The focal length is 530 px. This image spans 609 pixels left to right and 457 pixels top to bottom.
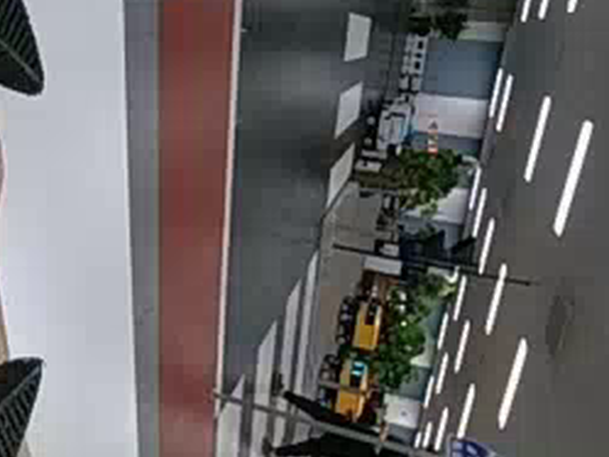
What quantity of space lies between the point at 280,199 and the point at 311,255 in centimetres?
195.3

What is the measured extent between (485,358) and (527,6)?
22.875 ft

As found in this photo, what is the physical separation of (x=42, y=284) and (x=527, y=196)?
8460 millimetres

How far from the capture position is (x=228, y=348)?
12.480 feet

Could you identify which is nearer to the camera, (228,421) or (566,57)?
(228,421)

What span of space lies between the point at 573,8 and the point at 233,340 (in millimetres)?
6647

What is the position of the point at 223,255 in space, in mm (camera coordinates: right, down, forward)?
(-521, 173, 3352)

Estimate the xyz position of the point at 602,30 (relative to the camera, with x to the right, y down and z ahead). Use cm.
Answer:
(320.4, -214.5, 601.6)

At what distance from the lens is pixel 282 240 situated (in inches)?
191.39

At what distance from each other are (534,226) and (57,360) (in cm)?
761.2

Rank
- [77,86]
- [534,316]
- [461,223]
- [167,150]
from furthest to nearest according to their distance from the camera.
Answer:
[461,223], [534,316], [167,150], [77,86]

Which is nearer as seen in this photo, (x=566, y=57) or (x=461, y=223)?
(x=566, y=57)

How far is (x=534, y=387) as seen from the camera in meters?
5.99

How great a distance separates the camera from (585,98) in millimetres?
6138

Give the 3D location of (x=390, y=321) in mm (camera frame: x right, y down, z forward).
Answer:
(1680, 1868, 10859)

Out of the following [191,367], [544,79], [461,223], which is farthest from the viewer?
[461,223]

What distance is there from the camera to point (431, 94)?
13521 mm

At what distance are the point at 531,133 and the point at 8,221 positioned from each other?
9.15 metres

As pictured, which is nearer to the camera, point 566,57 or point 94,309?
point 94,309

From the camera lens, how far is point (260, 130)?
3676mm

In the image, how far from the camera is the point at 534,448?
5.57 meters

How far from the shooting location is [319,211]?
6.34 m

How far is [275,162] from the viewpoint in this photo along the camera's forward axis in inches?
164.67
